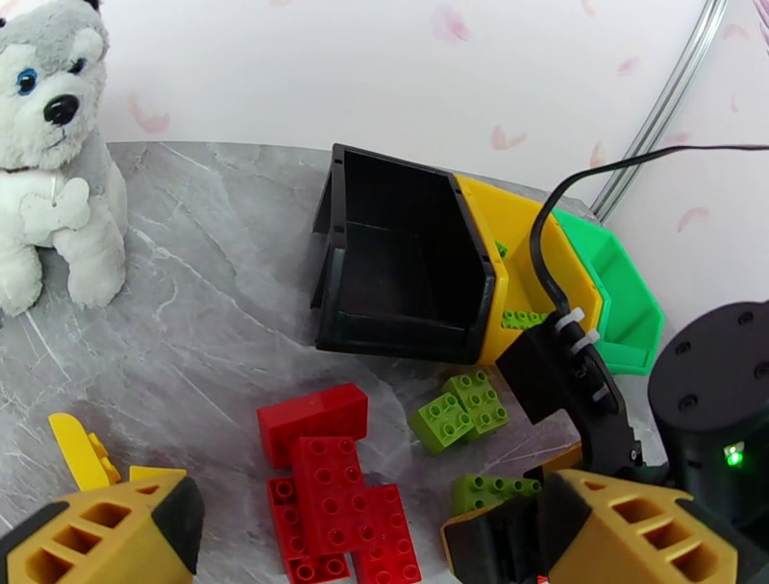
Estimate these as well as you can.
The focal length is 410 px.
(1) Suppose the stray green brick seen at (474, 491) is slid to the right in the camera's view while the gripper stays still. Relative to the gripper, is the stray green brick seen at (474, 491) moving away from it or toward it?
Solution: away from it
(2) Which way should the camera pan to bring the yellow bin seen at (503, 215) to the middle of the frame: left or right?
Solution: right
